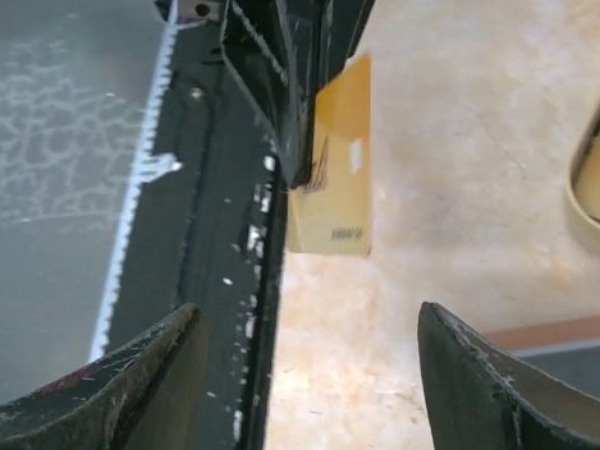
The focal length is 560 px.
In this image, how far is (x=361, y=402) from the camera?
0.33 m

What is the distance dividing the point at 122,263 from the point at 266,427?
17.3cm

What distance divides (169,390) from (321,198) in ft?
0.29

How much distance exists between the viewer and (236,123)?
447 millimetres

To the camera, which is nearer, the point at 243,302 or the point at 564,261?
the point at 564,261

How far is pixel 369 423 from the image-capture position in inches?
12.69

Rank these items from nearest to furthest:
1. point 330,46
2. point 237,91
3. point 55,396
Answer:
point 55,396 < point 330,46 < point 237,91

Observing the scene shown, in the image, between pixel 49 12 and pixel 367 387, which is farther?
pixel 49 12

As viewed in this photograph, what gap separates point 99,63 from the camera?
21.01 inches

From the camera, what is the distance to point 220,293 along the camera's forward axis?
39.3cm

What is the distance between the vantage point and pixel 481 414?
0.293 ft

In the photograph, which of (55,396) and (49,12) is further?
(49,12)

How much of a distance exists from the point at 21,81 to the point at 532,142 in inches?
19.29

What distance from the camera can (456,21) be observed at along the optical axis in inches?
16.15

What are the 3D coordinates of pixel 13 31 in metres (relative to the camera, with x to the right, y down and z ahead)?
(-0.306, -0.207, 0.608)

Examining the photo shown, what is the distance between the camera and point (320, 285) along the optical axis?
1.209 feet

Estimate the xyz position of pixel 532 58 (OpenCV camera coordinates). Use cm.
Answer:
(16.0, -11.5, 37.5)

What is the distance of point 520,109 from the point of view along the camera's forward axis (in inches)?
14.32

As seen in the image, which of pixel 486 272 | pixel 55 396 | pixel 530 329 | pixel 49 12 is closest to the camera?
pixel 55 396

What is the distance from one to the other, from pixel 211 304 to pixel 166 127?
16.4 centimetres

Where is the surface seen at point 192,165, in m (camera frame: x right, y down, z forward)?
(-0.084, -0.047, 0.443)

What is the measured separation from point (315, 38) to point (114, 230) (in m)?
0.31

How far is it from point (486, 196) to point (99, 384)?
30.3cm
